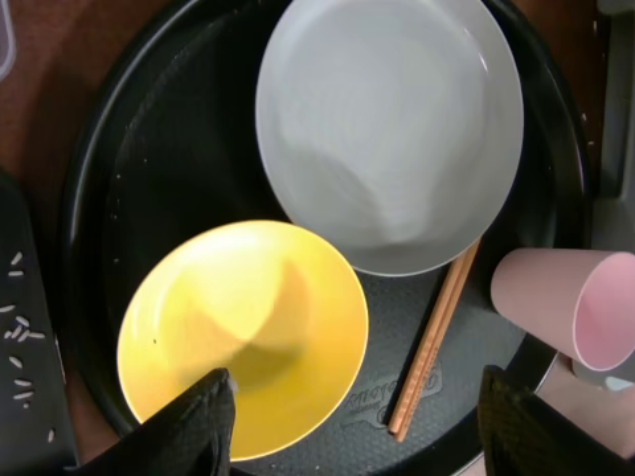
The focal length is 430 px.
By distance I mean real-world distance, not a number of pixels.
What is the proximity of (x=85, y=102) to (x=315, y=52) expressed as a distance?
122 millimetres

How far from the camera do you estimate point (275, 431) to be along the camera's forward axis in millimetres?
228

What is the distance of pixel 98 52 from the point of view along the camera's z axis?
0.712 feet

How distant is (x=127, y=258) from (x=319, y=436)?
167 millimetres

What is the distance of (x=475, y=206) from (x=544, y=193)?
0.081 meters

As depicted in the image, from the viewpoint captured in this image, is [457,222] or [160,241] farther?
[457,222]

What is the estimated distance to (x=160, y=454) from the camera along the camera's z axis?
64 millimetres

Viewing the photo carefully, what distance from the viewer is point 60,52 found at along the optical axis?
212mm

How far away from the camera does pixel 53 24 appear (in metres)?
0.210

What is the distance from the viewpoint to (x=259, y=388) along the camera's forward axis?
0.822ft

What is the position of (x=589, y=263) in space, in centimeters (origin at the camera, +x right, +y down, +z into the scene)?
(16.6, 1.6, 24.6)

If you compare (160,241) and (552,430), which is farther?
(160,241)

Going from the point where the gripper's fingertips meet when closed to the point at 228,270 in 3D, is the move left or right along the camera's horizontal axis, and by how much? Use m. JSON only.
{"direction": "left", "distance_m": 0.057}

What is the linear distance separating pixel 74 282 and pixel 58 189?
0.151 ft

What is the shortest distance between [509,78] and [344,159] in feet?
0.437

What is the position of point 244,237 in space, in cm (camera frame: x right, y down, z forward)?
(-3.8, 0.0, 23.1)

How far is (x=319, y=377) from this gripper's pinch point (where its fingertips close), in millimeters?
156

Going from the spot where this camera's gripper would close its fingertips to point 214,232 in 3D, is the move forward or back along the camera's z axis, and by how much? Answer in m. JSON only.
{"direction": "forward", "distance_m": 0.111}

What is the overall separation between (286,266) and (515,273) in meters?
0.167

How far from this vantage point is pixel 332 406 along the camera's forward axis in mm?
229

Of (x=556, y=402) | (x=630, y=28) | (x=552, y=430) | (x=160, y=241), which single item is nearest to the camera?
(x=552, y=430)

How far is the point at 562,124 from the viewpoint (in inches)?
12.52

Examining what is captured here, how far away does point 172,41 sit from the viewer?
219 mm

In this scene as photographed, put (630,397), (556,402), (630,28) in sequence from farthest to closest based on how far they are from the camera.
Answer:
(630,397)
(556,402)
(630,28)

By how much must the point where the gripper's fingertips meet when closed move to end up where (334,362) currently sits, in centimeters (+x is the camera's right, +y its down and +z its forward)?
(0.2, 3.6, 14.8)

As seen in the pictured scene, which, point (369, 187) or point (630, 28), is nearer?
point (369, 187)

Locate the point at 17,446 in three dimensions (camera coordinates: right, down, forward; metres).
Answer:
(-0.147, 0.103, 0.224)
